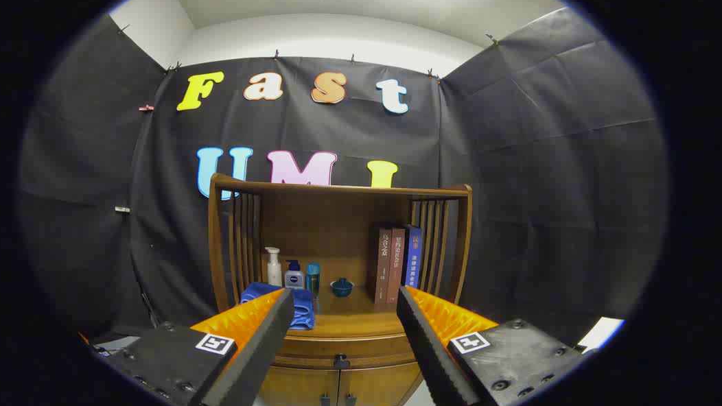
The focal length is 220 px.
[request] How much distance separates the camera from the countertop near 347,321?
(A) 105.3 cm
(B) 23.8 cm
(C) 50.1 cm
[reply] C
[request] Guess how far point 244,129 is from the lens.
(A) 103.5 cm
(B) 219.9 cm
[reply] A
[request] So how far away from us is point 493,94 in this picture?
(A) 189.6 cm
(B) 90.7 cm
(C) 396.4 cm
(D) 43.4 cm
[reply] B
